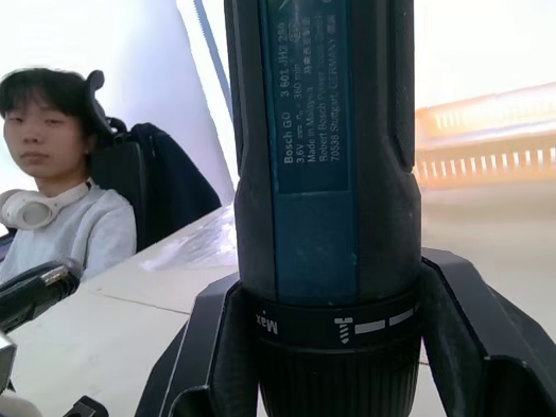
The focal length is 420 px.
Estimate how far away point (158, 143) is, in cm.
94.5
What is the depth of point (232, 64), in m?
0.07
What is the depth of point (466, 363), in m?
0.06
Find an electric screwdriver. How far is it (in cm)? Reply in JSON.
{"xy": [328, 204], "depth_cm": 7.0}
